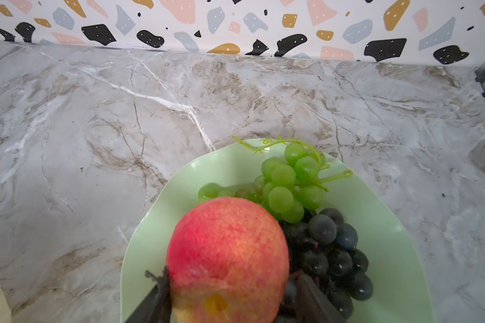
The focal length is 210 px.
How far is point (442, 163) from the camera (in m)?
0.249
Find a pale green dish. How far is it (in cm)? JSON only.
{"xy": [391, 257], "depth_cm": 16.3}
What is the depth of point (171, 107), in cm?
30.3
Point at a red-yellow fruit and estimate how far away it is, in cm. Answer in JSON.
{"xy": [225, 257], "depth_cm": 8.4}
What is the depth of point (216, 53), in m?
0.361
